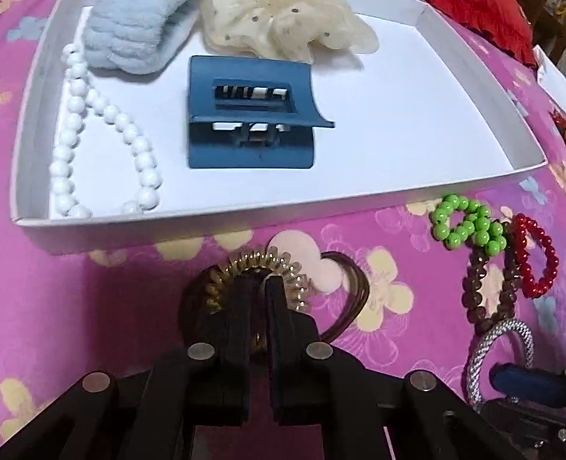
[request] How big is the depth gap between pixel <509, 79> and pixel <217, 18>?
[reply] ~6.5 inches
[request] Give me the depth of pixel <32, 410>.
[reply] ~3.5 inches
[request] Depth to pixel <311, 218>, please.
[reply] ~6.2 inches
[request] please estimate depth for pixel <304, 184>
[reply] ~6.5 inches
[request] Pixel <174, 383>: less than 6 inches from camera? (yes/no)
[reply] yes
